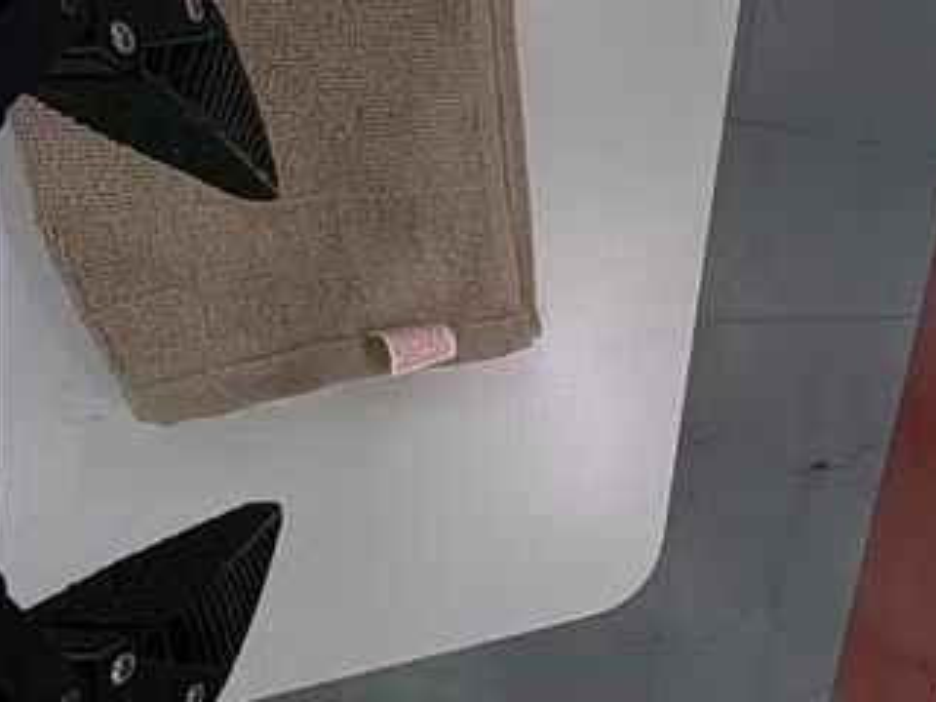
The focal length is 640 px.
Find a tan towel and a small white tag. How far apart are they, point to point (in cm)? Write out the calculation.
Tan towel: pixel (235, 293), depth ≈ 21.8 cm
Small white tag: pixel (419, 346), depth ≈ 22.9 cm
Difference across the image ≈ 6.4 cm
Depth difference = 22.9 − 21.8 = 1.1 cm
Total distance = √(difference across the image² + depth difference²) = √(6.4² + 1.1²) = 6.5 cm
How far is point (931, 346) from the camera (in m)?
1.85
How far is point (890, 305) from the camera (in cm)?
171.5
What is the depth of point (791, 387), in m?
1.61
